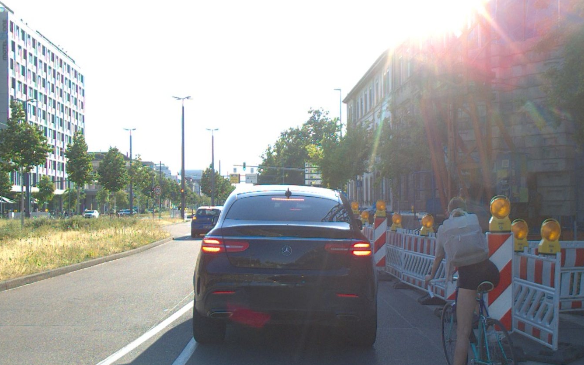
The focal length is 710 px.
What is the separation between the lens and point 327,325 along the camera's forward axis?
785cm

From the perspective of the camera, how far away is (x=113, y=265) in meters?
17.6

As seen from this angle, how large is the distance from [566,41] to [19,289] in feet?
33.5

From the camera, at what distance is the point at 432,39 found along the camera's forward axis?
608 inches

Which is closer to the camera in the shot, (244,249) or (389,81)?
(244,249)

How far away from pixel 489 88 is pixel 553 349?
29.7 ft

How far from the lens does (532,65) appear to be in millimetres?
16538

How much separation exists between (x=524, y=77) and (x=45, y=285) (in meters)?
11.5

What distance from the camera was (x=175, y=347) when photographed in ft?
25.0

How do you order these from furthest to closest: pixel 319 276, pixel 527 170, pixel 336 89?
pixel 336 89
pixel 527 170
pixel 319 276

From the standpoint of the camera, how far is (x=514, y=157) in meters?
15.0

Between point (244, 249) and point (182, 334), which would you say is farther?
point (182, 334)

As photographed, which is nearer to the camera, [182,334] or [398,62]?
[182,334]

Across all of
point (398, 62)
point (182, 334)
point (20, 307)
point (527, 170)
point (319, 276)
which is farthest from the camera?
point (398, 62)

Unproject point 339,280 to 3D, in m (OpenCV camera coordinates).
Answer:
(0.47, 0.92, 6.90)

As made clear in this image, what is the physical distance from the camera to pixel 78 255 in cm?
1722

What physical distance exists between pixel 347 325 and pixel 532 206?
972 centimetres

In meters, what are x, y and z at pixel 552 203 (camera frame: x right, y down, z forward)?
(6.06, 0.47, 16.32)

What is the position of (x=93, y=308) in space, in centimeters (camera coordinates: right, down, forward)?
(-288, 174, 1023)

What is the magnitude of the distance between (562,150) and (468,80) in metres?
2.99

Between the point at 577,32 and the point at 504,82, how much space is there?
5.37 metres

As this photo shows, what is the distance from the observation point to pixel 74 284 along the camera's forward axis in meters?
13.3

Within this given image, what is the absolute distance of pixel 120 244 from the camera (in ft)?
76.5
